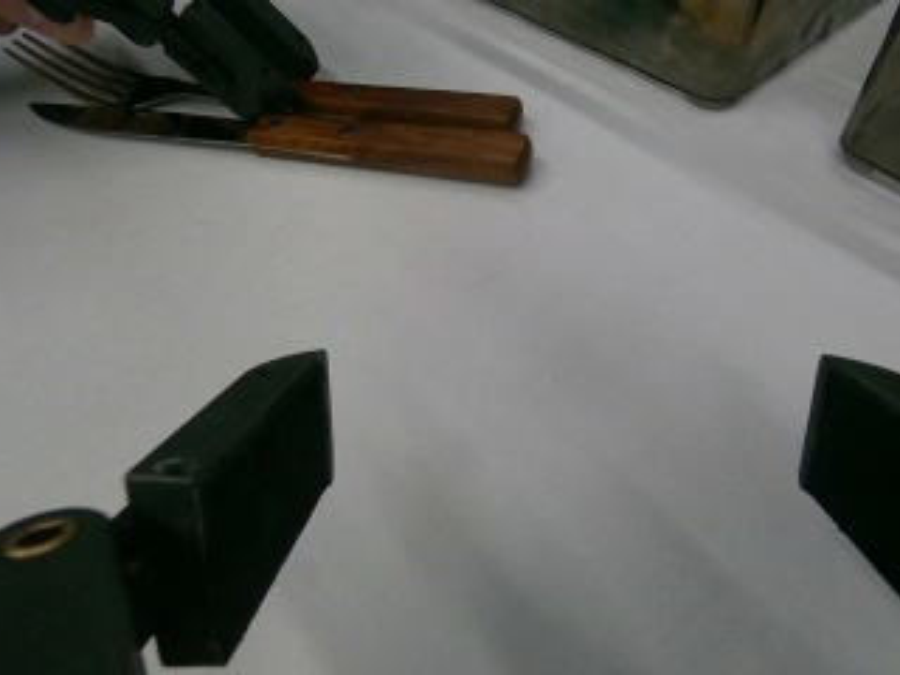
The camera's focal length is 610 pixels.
- If the arm on the image's left takes whichever of the two is further left, which does it take, the dark blade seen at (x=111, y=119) or the brown wooden handle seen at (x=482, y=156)?
(1) the dark blade (2) the brown wooden handle
- 1
- Reading this image like a line of English text, which would you reach first, the brown wooden handle or the dark blade?
(1) the brown wooden handle (2) the dark blade
- 2
